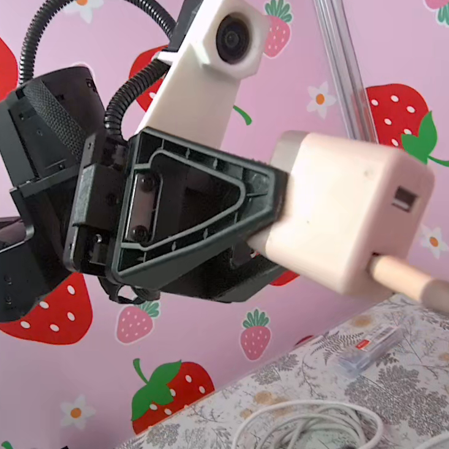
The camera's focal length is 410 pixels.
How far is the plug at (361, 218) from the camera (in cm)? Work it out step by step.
Physical size ≈ 3.9 cm
Opposite edges: (286, 190), (414, 238)
Size in the image = √((414 − 286)² + (238 − 190)²) = 137 px
Depth = focal length × physical size / size in the image = 410 × 3.9 / 137 = 11.7 cm
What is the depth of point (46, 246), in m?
0.271
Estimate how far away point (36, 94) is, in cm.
24.8
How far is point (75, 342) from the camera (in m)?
0.731
